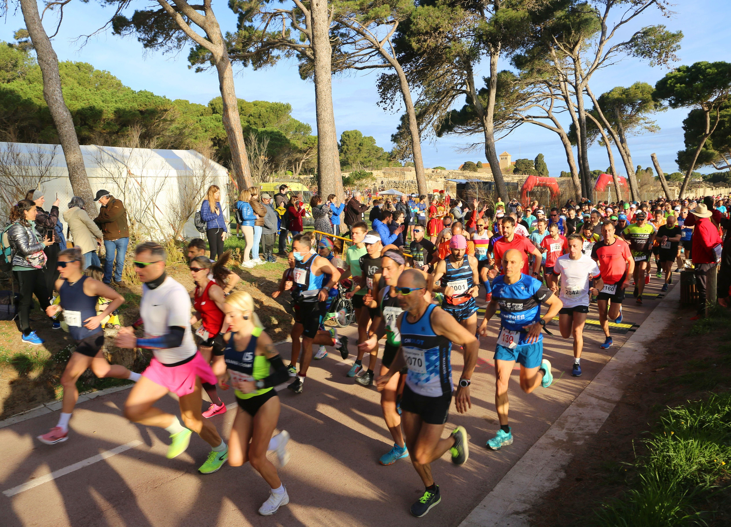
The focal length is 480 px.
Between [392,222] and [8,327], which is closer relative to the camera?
[8,327]

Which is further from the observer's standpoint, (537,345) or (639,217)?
(639,217)

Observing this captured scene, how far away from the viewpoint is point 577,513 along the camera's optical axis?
3.45 meters

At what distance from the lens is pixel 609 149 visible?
1303 inches

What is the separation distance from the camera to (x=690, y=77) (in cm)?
2756

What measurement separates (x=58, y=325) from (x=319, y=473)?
4.84m

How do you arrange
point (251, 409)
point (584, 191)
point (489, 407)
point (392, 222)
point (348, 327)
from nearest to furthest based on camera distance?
point (251, 409), point (489, 407), point (348, 327), point (392, 222), point (584, 191)

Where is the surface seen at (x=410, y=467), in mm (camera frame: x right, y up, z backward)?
(403, -1822, -4270)

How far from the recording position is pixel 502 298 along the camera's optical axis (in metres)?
4.82

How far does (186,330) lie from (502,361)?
9.63 ft

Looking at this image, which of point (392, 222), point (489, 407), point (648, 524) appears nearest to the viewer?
point (648, 524)

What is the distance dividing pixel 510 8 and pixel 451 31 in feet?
9.81

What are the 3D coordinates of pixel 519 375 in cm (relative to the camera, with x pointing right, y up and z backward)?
(172, -125, -533)

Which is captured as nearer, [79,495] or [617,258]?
[79,495]

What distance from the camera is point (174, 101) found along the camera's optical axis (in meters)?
37.3

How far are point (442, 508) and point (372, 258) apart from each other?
3150 mm

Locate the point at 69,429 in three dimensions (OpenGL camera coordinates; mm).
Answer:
(-3058, -1713, -4941)

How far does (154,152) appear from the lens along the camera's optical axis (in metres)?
14.2

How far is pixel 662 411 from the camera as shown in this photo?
15.7 feet

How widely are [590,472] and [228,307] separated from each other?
3283mm

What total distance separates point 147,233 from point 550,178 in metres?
33.1

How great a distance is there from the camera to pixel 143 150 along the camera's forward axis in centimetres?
1393

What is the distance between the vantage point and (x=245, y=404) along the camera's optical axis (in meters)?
3.54
